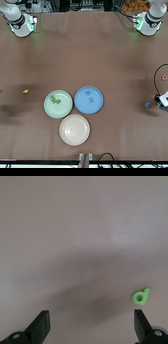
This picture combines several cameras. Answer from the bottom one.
Question: How far is the green letter at pixel (141, 296) from the end effector fingertips?
Answer: approx. 12.6 centimeters

